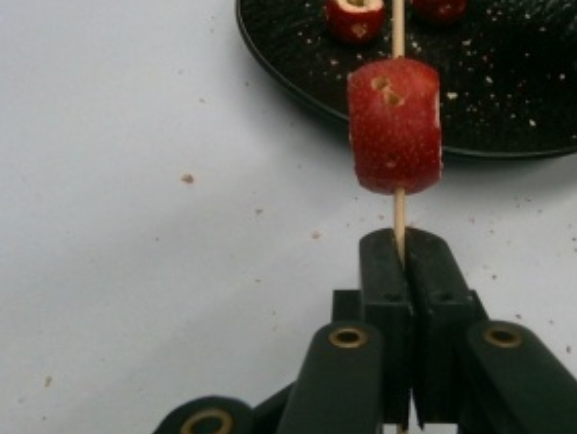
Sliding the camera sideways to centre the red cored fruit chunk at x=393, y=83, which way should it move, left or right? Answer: Right
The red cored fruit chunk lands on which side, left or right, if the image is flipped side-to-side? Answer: Left
